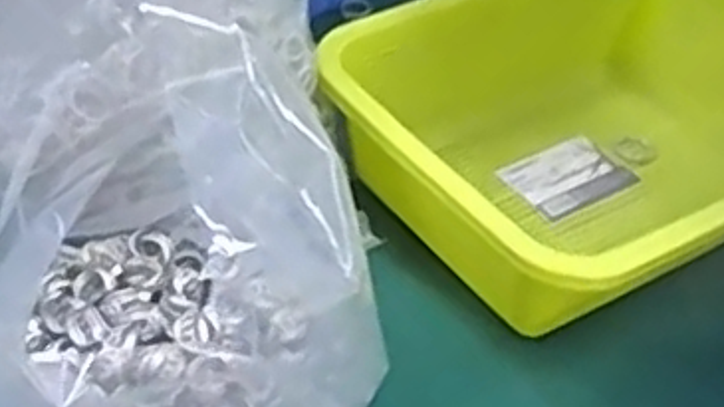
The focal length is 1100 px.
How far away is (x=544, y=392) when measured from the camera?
0.504 m

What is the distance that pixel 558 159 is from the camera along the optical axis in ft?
2.006

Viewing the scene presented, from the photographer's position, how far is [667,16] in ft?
2.100

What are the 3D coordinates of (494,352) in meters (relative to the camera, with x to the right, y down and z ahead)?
(0.060, 0.068, 0.515)

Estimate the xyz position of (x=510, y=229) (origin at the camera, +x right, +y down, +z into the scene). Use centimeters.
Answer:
(6.3, 1.1, 48.7)

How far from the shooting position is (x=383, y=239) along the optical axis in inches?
21.74

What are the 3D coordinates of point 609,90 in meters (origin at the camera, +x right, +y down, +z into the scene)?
(0.142, -0.066, 0.661)

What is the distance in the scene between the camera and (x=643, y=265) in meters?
0.473

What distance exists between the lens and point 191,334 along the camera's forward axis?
1.326 feet

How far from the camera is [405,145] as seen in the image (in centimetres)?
50.5

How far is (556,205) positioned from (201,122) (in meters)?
0.294

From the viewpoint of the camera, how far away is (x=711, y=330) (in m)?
0.555

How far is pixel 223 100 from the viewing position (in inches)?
13.23
